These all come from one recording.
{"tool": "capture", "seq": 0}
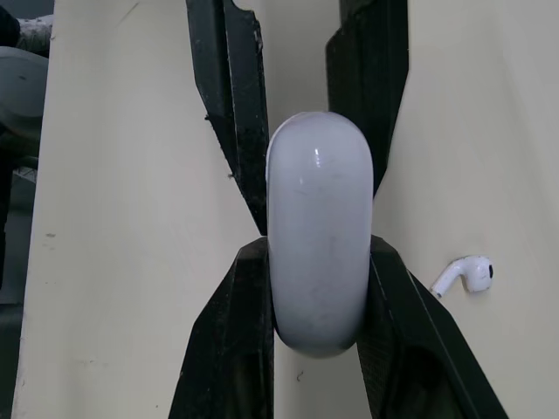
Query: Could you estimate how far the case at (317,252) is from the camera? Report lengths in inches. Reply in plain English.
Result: By my estimate, the case at (317,252) is 2.5 in from the camera.
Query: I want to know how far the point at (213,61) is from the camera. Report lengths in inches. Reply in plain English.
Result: Looking through the camera, the point at (213,61) is about 3.2 in away.
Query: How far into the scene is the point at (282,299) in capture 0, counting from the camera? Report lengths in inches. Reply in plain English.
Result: The estimated depth of the point at (282,299) in capture 0 from the camera is 2.7 in.
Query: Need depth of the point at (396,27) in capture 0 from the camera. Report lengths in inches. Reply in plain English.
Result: The camera is separated from the point at (396,27) in capture 0 by 3.2 in.
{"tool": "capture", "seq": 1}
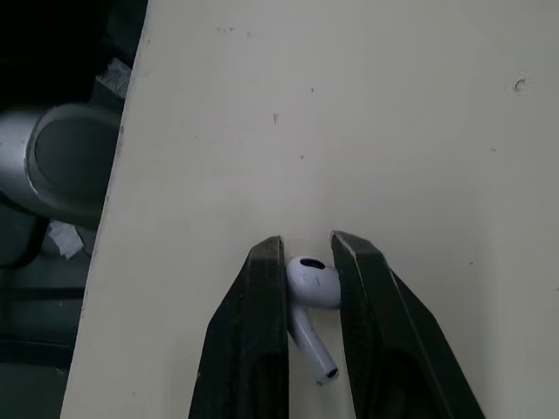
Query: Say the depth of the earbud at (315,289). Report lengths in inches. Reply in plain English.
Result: The earbud at (315,289) is at a depth of 3.3 in.
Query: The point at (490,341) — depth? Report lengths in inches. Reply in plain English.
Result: The depth of the point at (490,341) is 3.9 in.
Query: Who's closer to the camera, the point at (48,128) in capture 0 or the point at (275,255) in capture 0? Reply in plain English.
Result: Of the point at (275,255) in capture 0 and the point at (48,128) in capture 0, the one nearer the lens is the point at (275,255) in capture 0.
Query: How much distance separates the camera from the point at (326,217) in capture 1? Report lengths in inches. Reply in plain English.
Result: The range from the camera to the point at (326,217) in capture 1 is 4.2 in.
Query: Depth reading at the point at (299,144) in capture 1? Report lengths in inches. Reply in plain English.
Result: The distance between the lens and the point at (299,144) in capture 1 is 4.5 in.
